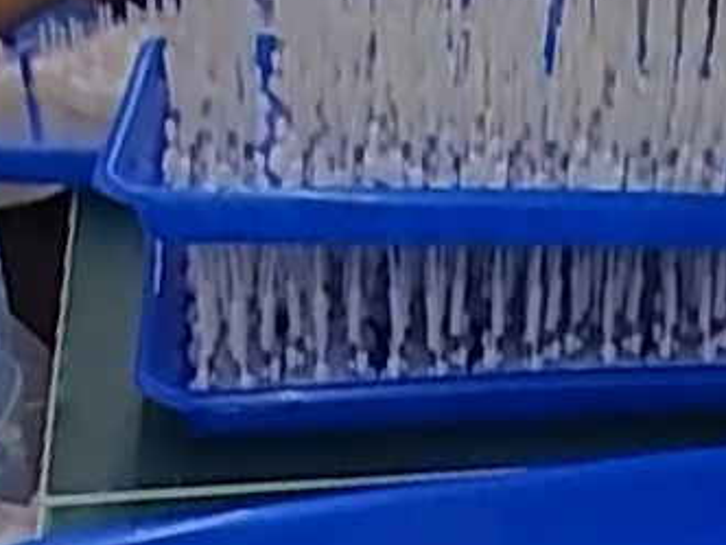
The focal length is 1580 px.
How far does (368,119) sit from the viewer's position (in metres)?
0.65

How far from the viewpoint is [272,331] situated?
2.159 feet

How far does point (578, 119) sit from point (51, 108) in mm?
307

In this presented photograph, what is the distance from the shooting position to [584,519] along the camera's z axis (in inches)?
24.63

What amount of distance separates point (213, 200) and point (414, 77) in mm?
108

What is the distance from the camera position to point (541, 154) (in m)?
0.63

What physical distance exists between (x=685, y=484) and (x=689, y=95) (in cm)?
16.1

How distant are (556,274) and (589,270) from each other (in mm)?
15

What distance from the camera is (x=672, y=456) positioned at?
583 mm

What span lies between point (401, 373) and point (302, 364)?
43mm

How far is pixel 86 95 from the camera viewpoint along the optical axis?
0.84 m

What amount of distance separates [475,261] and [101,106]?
253 millimetres

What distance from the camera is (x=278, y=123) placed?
66.3 cm

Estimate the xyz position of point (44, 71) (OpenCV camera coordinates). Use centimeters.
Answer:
(-16.6, -10.6, 86.9)

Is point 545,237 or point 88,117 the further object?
point 88,117

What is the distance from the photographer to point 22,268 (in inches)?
51.83

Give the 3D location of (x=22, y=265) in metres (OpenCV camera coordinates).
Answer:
(-0.271, -0.004, 1.316)

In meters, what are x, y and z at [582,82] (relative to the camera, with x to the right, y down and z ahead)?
(0.096, -0.083, 0.687)

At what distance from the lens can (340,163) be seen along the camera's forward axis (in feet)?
2.06
